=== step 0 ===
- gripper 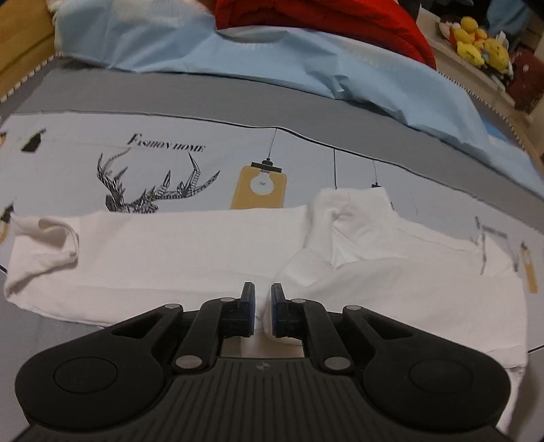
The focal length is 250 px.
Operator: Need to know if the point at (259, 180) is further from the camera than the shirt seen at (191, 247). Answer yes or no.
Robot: yes
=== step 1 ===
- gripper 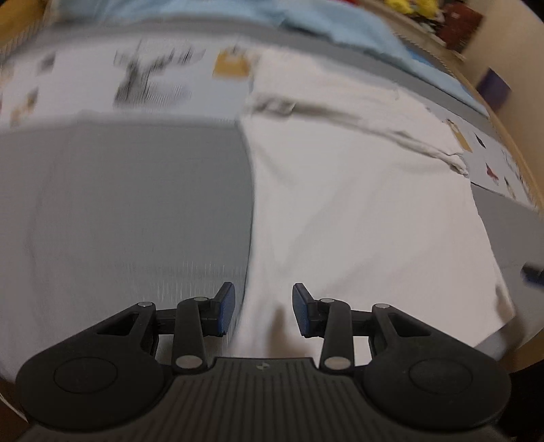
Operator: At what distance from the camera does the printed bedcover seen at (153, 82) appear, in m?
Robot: 0.325 m
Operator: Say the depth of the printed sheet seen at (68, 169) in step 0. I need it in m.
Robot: 0.288 m
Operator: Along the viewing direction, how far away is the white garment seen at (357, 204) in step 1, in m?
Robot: 0.296 m
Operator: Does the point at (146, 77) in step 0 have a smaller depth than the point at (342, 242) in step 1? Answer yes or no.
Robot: no
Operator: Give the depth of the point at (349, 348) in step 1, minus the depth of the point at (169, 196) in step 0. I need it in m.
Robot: -0.219 m
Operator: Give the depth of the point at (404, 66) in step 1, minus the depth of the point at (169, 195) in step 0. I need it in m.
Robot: 0.319 m
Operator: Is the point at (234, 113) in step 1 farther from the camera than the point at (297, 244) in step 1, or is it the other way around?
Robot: the point at (234, 113) in step 1
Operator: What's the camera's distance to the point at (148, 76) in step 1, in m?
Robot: 0.329 m
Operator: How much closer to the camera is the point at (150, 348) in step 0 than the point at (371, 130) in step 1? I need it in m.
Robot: 0.325 m
